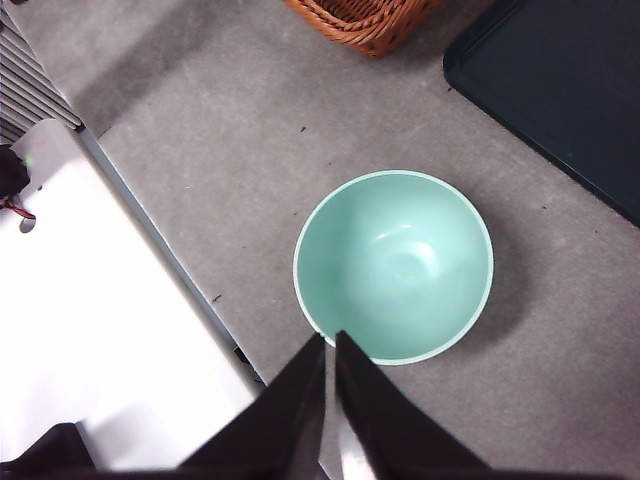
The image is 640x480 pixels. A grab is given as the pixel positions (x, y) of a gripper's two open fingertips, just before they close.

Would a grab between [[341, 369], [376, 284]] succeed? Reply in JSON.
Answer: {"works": true}

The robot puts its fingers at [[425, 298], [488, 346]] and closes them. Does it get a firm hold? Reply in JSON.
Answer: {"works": true}

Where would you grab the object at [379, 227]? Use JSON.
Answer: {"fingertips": [[420, 241], [481, 194]]}

